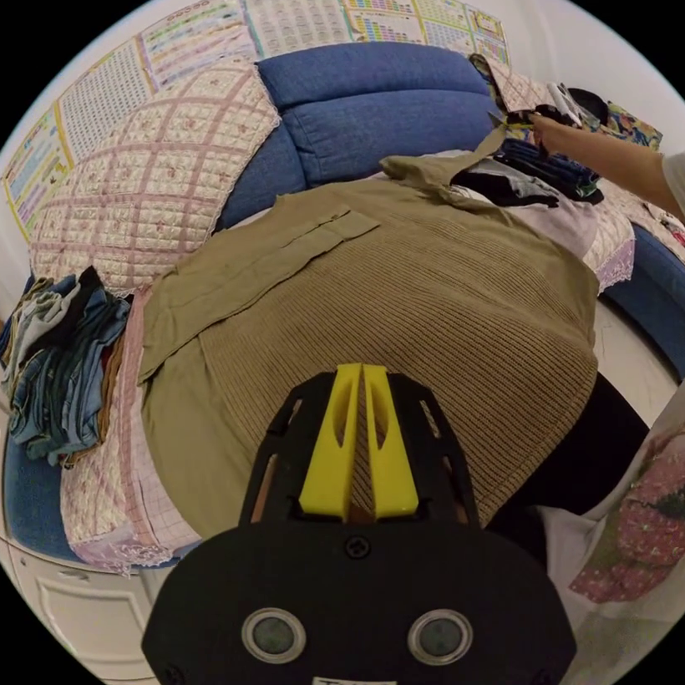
please estimate depth for point [483, 312]
Measure in cm. Reply in plain English.
The image puts point [483, 312] at a depth of 34.0cm.
what's the real distance point [483, 312] to point [244, 169]
Measure in cm. Reply in plain English.
Point [244, 169] lies at a distance from point [483, 312] of about 97.5cm.
How much distance separates the camera from point [433, 361] (cm)? Reply in plain English.
Looking through the camera, point [433, 361] is about 31.8cm away.
Compute the depth of point [244, 169] in camera coordinates. Measure in cm. Reply in plain English.
The distance between the lens and point [244, 169] is 75.3cm.
Say how far point [219, 526] is from point [251, 208]. Measure in cm. Reply in plain English.
Point [219, 526] and point [251, 208] sit about 104.1cm from each other.
Between point [219, 526] and point [179, 354], which is further from where the shot was taken? Reply in plain English.
Between point [179, 354] and point [219, 526], the object deeper in the scene is point [179, 354].
Distance of point [251, 208] from the lens (cm)? Reply in plain English.
The camera is separated from point [251, 208] by 86.3cm.
How long would a straight line from point [433, 361] to point [205, 307] be (cm)? Reply in plain English.
Between point [433, 361] and point [205, 307], the distance is 53.6cm.
